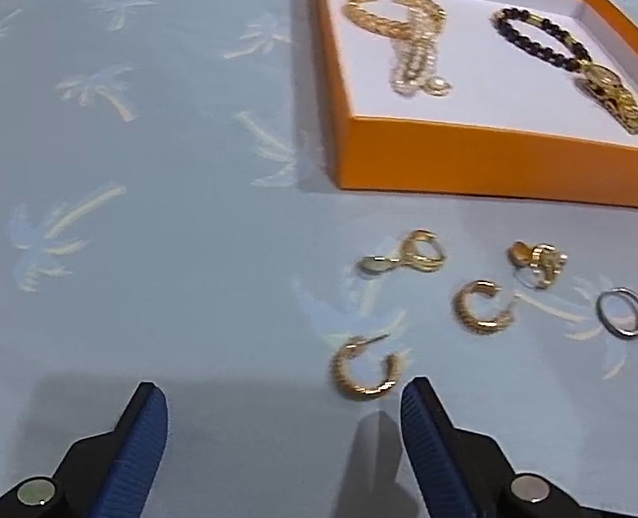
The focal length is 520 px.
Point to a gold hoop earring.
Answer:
[366, 369]

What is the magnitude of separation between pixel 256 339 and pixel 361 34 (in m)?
0.195

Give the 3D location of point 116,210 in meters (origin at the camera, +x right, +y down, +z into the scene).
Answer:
(-0.071, -0.017, 0.171)

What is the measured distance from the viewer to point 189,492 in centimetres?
11.6

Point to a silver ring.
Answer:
[623,314]

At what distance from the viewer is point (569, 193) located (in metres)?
0.189

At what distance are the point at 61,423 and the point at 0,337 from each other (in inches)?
1.45

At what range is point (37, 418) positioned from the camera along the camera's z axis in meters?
0.121

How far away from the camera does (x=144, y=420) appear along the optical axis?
0.101m

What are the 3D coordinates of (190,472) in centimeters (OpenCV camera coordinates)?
(-3.1, 5.3, 11.9)

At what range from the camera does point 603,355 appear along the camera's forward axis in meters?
0.151

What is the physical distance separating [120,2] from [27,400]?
0.849ft

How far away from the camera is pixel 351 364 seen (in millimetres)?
143

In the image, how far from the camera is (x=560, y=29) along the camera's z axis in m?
0.305

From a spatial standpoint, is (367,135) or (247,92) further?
(247,92)

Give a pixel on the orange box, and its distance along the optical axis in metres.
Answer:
(534, 162), 0.177 metres

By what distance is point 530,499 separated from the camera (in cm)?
7.3

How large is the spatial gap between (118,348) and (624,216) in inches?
7.92

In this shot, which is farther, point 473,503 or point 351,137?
point 351,137

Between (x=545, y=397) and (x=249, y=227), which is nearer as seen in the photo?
(x=545, y=397)
